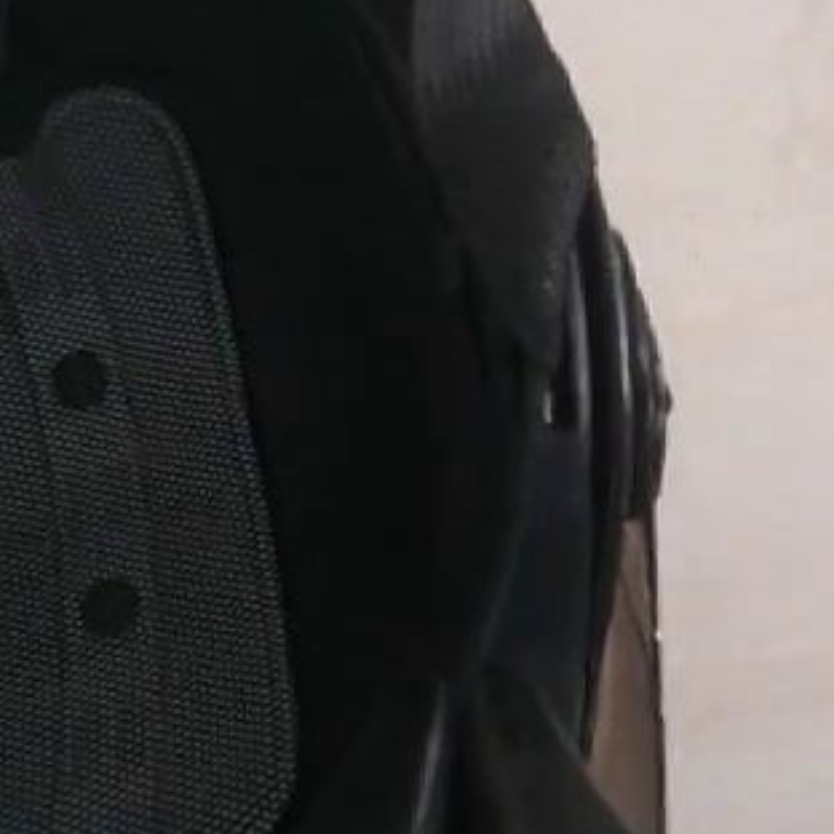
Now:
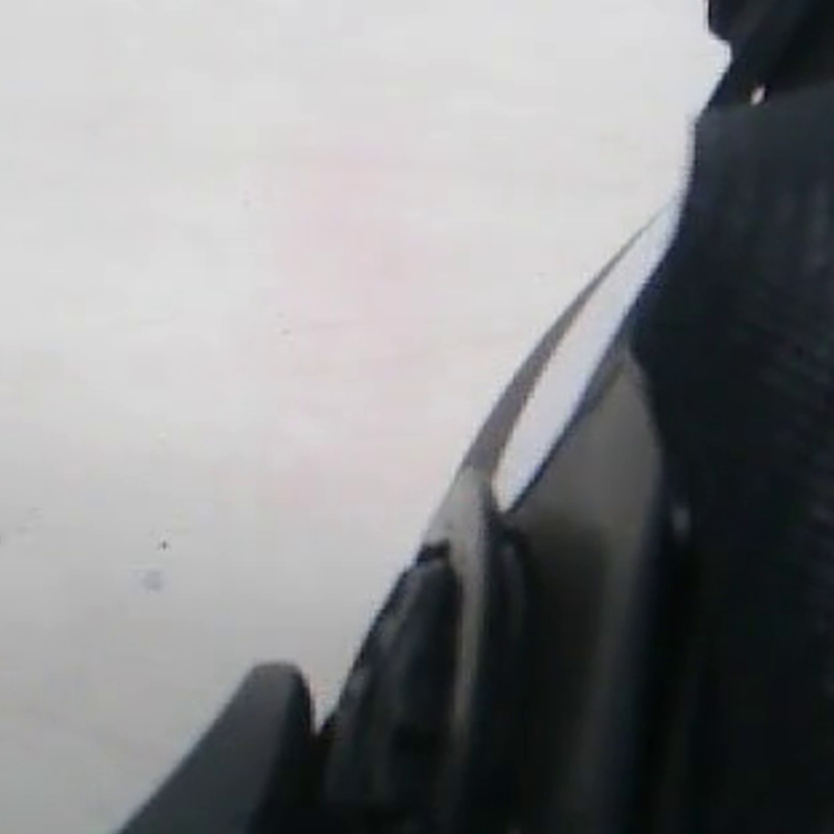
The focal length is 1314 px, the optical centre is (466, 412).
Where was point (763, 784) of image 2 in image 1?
on the gripper
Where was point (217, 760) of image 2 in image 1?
on the gripper
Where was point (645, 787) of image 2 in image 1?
on the gripper
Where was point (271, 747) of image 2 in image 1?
on the gripper
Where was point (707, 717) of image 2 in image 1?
on the gripper
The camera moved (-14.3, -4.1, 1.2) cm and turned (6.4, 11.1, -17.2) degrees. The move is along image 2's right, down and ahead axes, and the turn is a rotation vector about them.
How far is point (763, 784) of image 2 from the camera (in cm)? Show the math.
Match in image 1: it moves with the camera, so can't triangulate
Depth by eye ~ 7.9 cm
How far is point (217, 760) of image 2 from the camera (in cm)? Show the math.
Match in image 1: it moves with the camera, so can't triangulate
Depth by eye ~ 9.7 cm
